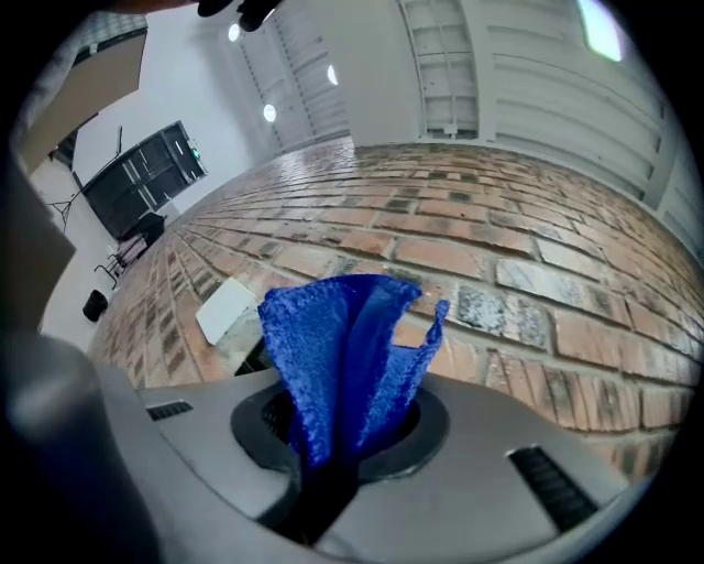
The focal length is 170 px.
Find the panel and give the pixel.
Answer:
(226, 312)

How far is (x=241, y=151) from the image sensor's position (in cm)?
311.6

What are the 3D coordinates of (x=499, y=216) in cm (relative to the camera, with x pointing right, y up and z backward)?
(23.4, 9.9, -20.3)

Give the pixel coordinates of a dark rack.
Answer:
(143, 176)

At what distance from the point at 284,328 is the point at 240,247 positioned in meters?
0.356

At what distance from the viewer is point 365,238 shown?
0.778ft

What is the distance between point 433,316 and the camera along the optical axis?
13.9cm

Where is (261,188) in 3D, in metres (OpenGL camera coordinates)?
(-0.474, 0.467, -0.738)

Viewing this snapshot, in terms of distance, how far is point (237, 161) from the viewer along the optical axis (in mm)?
3187

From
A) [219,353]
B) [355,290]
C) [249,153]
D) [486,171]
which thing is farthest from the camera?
[249,153]

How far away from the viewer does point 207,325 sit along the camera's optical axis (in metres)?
0.187

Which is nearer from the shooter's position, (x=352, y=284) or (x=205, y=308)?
(x=352, y=284)

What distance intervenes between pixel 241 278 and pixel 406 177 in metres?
0.423

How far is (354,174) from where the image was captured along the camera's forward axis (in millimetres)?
470

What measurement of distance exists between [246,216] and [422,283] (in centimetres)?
57.0

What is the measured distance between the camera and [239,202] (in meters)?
0.707

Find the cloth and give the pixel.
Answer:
[341,353]

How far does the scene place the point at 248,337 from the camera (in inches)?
6.64

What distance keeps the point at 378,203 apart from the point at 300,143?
4.396 metres
